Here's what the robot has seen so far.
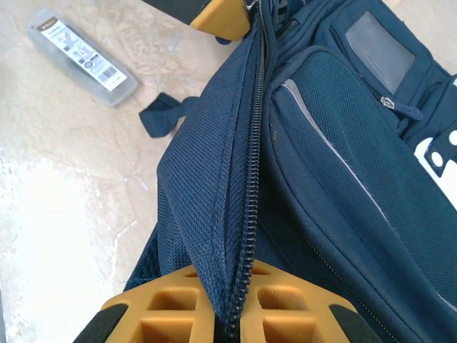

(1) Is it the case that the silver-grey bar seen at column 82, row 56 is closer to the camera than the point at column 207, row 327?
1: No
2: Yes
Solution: 1
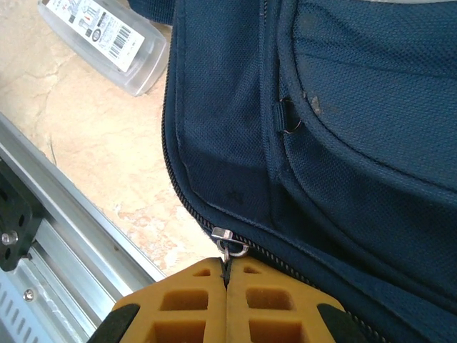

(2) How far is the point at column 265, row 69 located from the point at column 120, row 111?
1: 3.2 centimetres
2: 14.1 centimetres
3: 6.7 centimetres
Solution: 2
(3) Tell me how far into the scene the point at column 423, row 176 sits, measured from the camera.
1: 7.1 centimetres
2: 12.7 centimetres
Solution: 1
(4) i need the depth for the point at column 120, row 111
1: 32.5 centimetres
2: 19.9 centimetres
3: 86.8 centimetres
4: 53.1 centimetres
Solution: 2
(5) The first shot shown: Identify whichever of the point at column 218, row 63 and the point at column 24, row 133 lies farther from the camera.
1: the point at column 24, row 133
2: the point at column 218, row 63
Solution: 2
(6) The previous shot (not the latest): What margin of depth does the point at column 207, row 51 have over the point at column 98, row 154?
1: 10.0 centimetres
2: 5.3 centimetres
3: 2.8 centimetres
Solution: 2
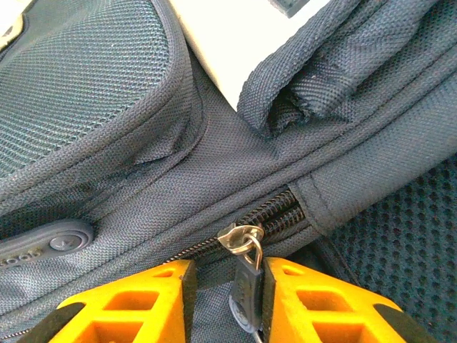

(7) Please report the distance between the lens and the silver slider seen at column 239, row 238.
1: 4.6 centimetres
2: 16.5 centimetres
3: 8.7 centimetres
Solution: 3
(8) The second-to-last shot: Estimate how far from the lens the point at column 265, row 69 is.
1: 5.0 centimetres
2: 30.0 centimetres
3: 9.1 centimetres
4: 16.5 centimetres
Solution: 3
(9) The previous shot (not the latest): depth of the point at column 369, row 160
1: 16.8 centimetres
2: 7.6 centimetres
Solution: 2
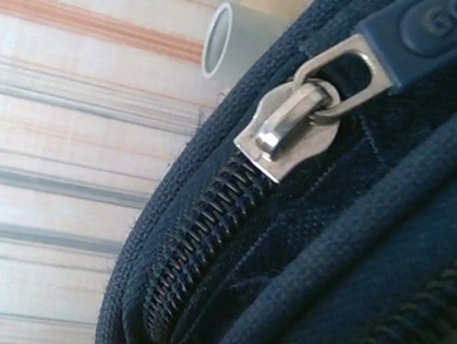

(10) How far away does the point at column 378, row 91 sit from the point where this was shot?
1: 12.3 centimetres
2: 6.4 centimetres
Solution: 2
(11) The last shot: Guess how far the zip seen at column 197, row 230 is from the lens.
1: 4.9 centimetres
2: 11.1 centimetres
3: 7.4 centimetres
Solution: 3
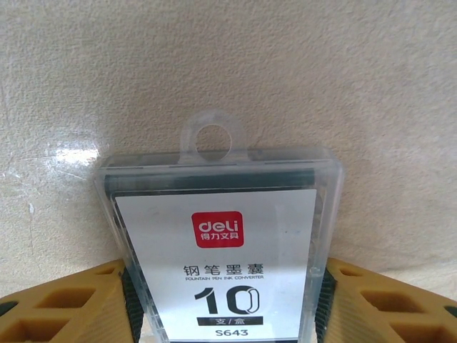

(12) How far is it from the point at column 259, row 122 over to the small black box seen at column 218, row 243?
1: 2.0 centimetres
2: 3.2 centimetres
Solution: 2
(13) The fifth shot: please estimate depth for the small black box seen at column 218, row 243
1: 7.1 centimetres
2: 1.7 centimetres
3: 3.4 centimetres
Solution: 1
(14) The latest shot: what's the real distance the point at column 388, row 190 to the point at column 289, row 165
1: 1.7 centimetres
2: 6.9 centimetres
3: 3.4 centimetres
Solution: 3
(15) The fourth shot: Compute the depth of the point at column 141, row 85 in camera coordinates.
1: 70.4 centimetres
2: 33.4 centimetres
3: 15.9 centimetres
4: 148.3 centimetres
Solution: 1
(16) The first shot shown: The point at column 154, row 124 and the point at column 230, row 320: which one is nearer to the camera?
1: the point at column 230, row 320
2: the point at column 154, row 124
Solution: 1
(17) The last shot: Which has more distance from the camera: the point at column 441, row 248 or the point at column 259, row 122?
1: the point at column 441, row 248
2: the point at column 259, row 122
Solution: 1
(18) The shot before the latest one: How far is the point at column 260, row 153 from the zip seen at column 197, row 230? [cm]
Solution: 1.5 centimetres
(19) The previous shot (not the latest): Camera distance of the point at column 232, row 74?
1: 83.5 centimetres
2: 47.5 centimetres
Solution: 2
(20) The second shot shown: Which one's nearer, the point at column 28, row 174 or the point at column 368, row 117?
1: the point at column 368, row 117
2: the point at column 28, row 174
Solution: 1
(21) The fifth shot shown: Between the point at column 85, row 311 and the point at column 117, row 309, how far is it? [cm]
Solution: 1.2 centimetres
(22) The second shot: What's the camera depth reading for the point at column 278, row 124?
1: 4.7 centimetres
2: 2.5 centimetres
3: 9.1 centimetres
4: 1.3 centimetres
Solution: 3
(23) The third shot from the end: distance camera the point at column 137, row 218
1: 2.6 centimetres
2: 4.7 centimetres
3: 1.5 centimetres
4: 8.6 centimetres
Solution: 4
